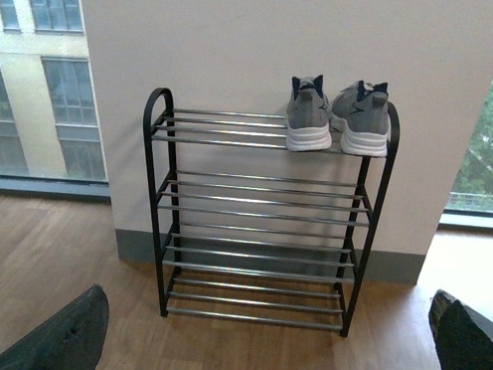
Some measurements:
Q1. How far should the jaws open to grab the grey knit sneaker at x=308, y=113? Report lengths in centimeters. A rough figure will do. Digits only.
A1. 8

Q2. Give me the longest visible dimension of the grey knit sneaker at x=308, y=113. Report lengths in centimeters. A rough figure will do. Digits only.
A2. 13

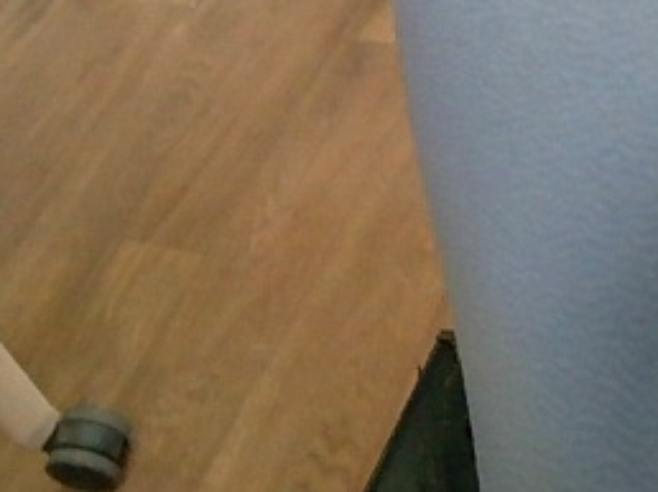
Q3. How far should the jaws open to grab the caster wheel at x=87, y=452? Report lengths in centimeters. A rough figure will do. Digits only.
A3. 6

